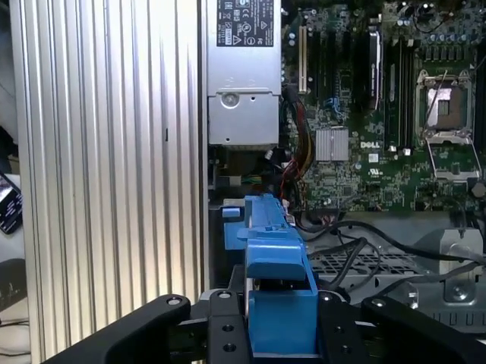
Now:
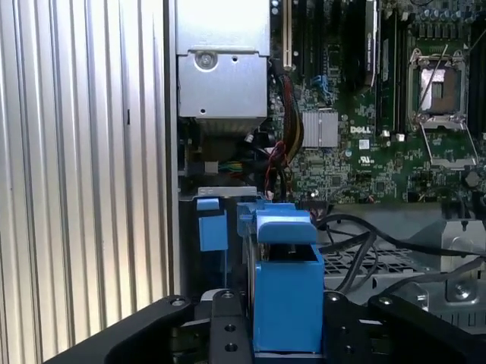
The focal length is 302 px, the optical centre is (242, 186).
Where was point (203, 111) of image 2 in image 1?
[227, 139]
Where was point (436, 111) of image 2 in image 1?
[442, 126]
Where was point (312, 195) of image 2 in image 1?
[325, 203]
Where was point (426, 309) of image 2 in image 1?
[416, 305]
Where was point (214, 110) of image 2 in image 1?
[236, 139]
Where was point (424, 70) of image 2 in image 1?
[431, 90]
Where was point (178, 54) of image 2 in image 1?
[208, 96]
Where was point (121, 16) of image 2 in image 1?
[161, 51]
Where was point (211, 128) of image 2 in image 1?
[235, 148]
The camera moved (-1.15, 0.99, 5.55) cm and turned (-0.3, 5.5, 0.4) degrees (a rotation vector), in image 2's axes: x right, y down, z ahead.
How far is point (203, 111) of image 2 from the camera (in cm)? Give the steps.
In image 1: (227, 139)
Lens distortion: small
With the camera's turn undone = (227, 139) rotated by (0.3, -5.5, -0.4) degrees = (197, 137)
Disparity in y = 137 - 111 = 26 px
Pixels from centre = 137 - 186 = -49 px
Depth = (focal length × move down - pixels from centre × move ahead) / disparity = (302 × 0.99 - (-49) × 5.55) / 26 = (298.98 - (-271.95)) / 26 = 570.93 / 26 = 22.0 cm
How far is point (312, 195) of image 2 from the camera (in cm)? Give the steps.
In image 1: (325, 203)
Lens distortion: small
With the camera's turn undone = (325, 203) rotated by (0.3, -5.5, -0.4) degrees = (295, 201)
Disparity in x = 295 - 312 = -17 px
Pixels from centre = 295 - 242 = 53 px
Depth = (focal length × move right - pixels from centre × move ahead) / disparity = (302 × (-1.15) - 53 × 5.55) / (-17) = (-347.3 - 294.15) / (-17) = -641.45 / (-17) = 37.7 cm
